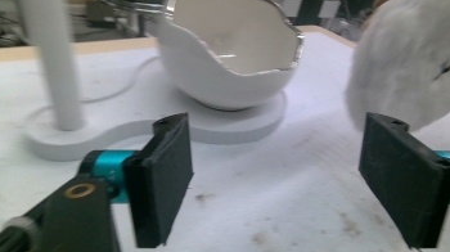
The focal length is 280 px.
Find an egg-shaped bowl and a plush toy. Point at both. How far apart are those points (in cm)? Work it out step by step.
Egg-shaped bowl: at (230, 46), depth ~ 31.5 cm
Plush toy: at (430, 53), depth ~ 20.4 cm
Gap across the image ~ 15.9 cm
Depth gap = 31.5 - 20.4 = 11.1 cm
Total distance = sqrt(gap across the image**2 + depth gap**2) = sqrt(15.9**2 + 11.1**2) = 19.4 cm
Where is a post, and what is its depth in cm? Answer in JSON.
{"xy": [47, 46], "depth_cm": 17.3}
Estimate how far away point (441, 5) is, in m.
0.19
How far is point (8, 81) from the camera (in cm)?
25.8
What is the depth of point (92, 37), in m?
1.75
